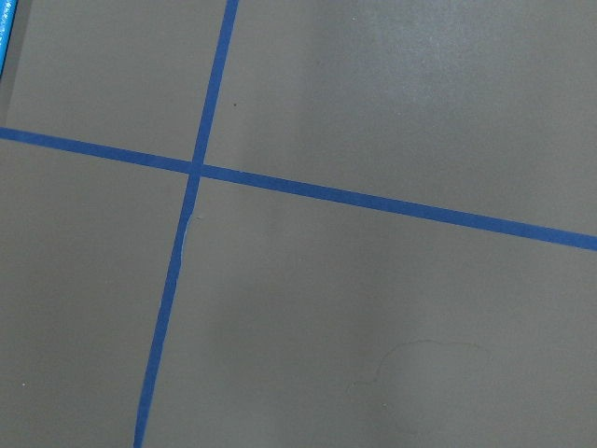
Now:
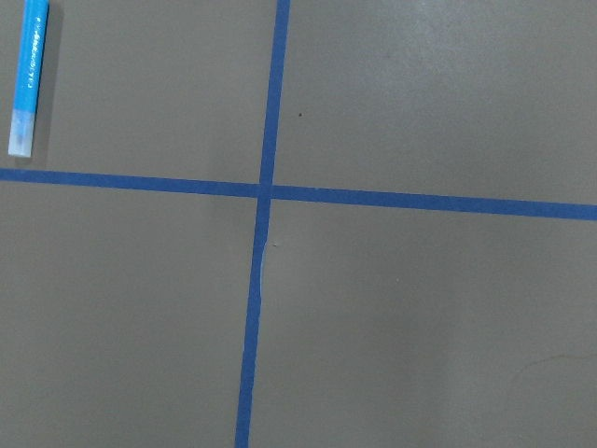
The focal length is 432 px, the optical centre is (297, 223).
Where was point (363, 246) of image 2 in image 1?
[274, 227]
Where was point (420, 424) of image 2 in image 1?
[302, 385]
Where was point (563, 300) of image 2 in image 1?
[436, 292]
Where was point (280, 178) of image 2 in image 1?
[210, 159]
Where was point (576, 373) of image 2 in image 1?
[439, 356]
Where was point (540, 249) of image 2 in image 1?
[423, 246]
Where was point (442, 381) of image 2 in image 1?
[326, 350]
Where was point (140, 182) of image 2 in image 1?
[87, 148]
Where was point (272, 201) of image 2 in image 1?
[201, 178]
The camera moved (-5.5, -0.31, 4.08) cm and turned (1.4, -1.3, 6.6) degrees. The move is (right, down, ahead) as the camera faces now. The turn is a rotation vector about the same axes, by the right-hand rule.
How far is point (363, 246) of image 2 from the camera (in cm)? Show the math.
Match in image 1: (274, 227)
Lens distortion: small
Without the rotation = (274, 227) rotated by (-1.4, 1.3, -6.6) degrees = (285, 240)
Shift in x = 285 - 363 = -78 px
Pixels from centre = 285 - 297 = -12 px
Depth = (focal length * move right - pixels from centre * move ahead) / shift = (432 * (-5.5) - (-12) * 4.08) / (-78) = (-2376 - (-48.96)) / (-78) = -2327.04 / (-78) = 29.8 cm
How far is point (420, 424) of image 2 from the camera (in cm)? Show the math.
Match in image 1: (302, 385)
Lens distortion: small
Without the rotation = (302, 385) rotated by (-1.4, 1.3, -6.6) degrees = (331, 395)
Shift in x = 331 - 420 = -89 px
Pixels from centre = 331 - 297 = 34 px
Depth = (focal length * move right - pixels from centre * move ahead) / shift = (432 * (-5.5) - 34 * 4.08) / (-89) = (-2376 - 138.72) / (-89) = -2514.72 / (-89) = 28.3 cm
